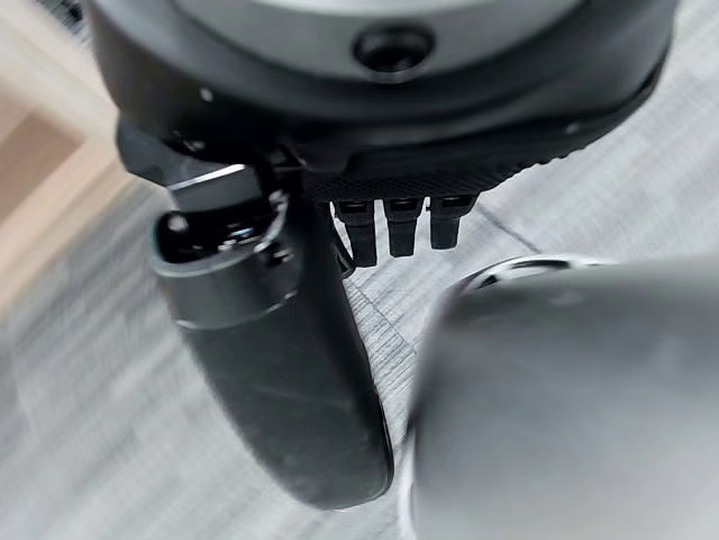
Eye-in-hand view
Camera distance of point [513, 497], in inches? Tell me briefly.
The depth of point [513, 497] is 4.6 inches.

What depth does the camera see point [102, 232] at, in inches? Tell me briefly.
Seen from the camera, point [102, 232] lies at a depth of 29.5 inches.

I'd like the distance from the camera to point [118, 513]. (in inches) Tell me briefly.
The range from the camera to point [118, 513] is 23.1 inches.

